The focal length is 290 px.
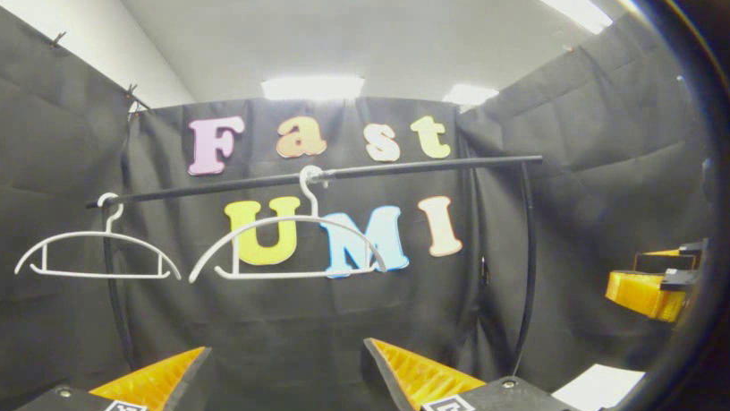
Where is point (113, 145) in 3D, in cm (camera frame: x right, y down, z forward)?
(-118.8, -34.6, 95.6)

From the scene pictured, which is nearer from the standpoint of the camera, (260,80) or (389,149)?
(389,149)

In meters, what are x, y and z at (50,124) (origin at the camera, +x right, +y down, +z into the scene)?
(-1.149, -0.374, 0.534)

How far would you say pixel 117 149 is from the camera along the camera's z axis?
0.990 m

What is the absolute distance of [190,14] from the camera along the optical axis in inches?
61.30

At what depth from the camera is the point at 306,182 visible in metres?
0.491

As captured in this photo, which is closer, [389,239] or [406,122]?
[389,239]

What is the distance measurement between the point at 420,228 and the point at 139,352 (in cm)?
148.3

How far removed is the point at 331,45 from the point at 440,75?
127.3 cm

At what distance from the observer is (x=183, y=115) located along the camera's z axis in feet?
4.023

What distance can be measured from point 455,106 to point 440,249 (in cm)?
97.2

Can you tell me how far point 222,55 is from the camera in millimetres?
2201

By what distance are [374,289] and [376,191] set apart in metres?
0.514

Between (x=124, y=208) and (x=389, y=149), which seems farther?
(x=389, y=149)

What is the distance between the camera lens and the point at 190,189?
48.4cm

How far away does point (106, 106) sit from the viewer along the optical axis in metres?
0.909

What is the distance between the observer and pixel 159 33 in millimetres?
1621

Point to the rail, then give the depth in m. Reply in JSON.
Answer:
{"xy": [329, 173], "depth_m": 0.518}
